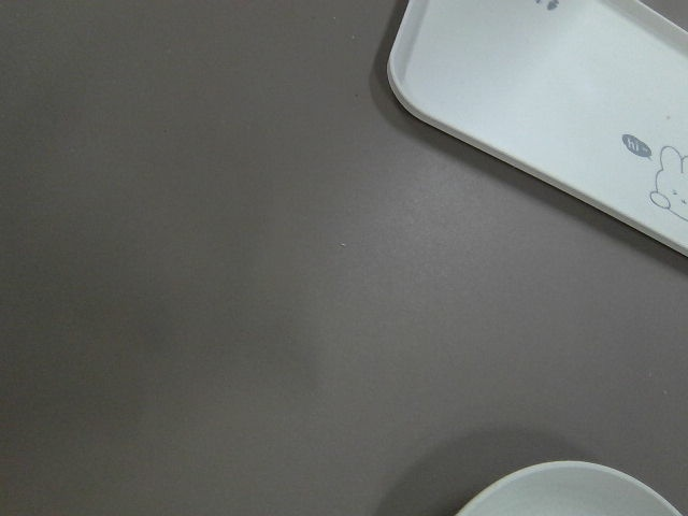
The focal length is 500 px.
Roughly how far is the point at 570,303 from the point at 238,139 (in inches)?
8.77

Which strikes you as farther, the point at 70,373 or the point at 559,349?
the point at 559,349

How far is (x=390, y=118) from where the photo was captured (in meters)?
0.31

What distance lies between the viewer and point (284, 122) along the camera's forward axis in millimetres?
287

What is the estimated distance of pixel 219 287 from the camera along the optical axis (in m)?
0.24

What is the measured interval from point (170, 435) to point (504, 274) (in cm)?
20.4

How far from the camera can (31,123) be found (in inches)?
9.50

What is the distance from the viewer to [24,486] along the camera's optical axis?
195 millimetres

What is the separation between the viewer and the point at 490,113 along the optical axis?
339mm

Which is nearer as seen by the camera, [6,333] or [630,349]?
[6,333]

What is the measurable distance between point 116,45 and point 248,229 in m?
0.12

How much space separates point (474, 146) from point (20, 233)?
0.26m

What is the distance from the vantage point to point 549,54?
0.38 meters

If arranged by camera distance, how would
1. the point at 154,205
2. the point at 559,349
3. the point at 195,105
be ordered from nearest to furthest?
the point at 154,205 < the point at 195,105 < the point at 559,349

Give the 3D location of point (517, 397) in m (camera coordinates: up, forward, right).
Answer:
(-0.076, 0.278, 0.096)

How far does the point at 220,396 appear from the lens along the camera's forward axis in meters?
0.23

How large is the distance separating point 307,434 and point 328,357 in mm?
38

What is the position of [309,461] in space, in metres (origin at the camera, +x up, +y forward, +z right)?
(-0.093, 0.232, -0.016)

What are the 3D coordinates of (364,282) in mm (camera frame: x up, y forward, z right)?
(-11, 271, 11)

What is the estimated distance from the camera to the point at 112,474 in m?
0.21

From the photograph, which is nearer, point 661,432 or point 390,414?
point 390,414

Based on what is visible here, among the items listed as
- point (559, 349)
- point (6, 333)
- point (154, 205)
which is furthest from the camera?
point (559, 349)

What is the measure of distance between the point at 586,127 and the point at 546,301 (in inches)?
5.79
